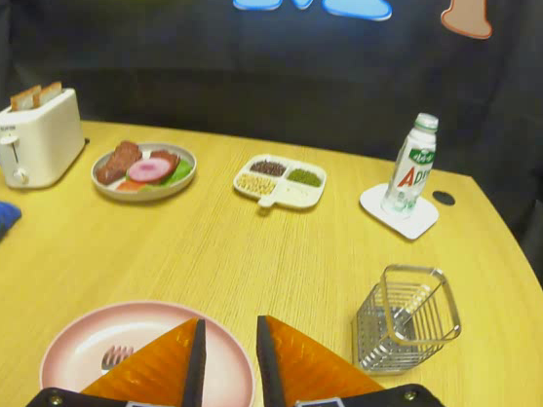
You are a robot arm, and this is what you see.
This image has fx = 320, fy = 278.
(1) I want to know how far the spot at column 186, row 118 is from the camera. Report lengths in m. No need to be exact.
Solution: 0.83m
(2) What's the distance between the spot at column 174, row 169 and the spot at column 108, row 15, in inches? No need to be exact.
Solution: 24in
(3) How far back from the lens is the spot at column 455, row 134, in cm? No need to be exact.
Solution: 77cm
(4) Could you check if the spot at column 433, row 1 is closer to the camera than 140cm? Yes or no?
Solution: yes
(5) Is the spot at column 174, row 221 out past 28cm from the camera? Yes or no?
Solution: yes
